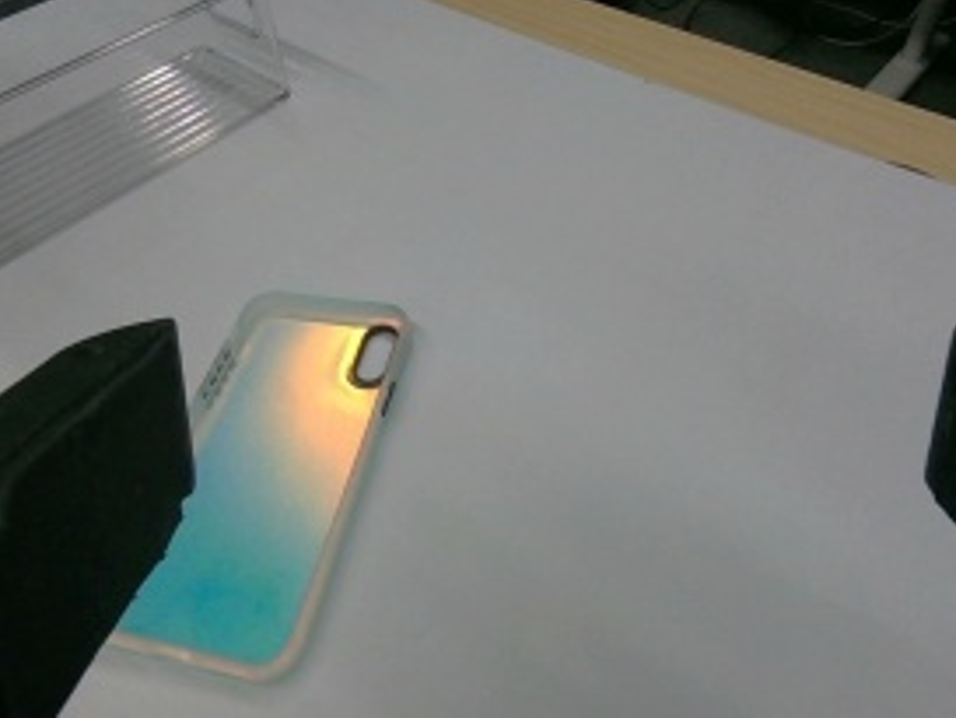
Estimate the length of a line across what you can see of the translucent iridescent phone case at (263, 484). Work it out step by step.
Real size ~ 15.0 cm
Opposite edges: (201, 668), (326, 300)
Size in the image = sqrt((326 - 201)**2 + (668 - 300)**2) = 389 px
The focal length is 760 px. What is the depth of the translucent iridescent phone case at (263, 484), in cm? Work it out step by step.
Distance from the camera = focal length * real size / size in the image = 760 * 15.0 / 389 = 29.3 cm
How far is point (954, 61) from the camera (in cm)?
157.0
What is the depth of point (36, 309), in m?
0.335
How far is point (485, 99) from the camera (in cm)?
43.4
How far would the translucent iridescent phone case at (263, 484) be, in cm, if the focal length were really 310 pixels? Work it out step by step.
Distance from the camera = focal length * real size / size in the image = 310 * 15.0 / 389 = 12.0 cm
